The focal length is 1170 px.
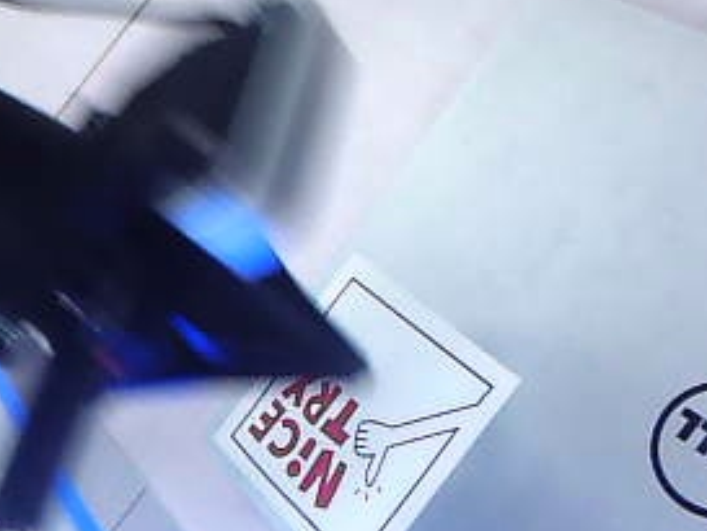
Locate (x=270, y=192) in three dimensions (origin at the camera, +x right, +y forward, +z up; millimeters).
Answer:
(-18, 250, 15)

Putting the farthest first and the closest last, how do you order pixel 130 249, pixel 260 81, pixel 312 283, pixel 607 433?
pixel 312 283 > pixel 607 433 > pixel 130 249 > pixel 260 81

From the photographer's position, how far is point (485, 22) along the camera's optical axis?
492 millimetres

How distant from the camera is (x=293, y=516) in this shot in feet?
1.383

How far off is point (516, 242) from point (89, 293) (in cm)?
17.4

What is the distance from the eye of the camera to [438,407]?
0.408 m

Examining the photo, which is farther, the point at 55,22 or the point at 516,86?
the point at 55,22

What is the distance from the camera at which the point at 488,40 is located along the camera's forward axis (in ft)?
1.600

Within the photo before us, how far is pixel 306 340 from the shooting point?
343mm

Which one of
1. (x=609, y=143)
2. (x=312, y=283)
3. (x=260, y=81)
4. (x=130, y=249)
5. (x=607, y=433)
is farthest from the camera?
(x=312, y=283)

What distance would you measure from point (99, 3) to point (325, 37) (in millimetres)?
413

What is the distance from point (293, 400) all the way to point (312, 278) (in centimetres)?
6.2

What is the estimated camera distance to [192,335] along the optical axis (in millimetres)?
322

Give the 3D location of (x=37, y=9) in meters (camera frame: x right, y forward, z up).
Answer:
(-0.184, 0.668, 0.149)

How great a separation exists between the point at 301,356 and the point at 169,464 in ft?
0.523

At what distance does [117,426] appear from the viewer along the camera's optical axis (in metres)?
0.504

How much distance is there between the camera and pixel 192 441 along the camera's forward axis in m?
0.478

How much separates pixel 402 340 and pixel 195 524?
11.3 centimetres

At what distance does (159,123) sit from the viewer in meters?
0.271

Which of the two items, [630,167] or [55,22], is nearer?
[630,167]

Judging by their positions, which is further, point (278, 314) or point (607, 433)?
point (607, 433)

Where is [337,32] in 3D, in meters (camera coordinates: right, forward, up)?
(-0.007, 0.537, 0.107)

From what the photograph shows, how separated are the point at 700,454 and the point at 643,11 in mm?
170
